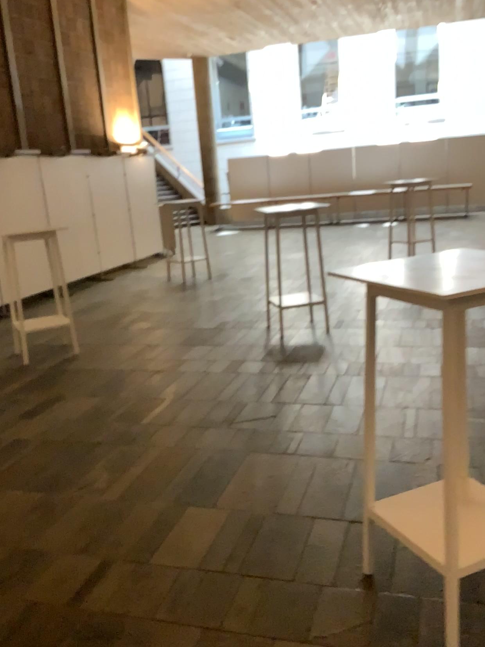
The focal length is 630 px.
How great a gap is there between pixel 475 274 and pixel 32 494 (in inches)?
96.9

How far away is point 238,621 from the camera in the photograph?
2229mm

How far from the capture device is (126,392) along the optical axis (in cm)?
465

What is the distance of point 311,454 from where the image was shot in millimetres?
3490

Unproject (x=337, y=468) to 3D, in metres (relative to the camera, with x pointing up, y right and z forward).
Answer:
(-0.75, 0.49, 3.30)

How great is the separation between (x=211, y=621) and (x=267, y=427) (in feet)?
5.59

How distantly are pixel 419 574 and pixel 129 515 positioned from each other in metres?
1.35

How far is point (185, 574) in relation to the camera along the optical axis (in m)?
2.51

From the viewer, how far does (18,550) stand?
2777 millimetres

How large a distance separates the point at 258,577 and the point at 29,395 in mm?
2815

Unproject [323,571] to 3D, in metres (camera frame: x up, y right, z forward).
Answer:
(-0.96, 0.31, 2.47)

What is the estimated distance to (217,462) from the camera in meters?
3.45

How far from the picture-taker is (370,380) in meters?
2.79

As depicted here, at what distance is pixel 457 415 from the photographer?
225 cm

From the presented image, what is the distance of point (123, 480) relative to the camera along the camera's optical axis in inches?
132

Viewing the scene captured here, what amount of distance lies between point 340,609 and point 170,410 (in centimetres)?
223

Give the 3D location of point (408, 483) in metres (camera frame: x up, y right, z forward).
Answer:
(-0.77, 0.80, 3.06)
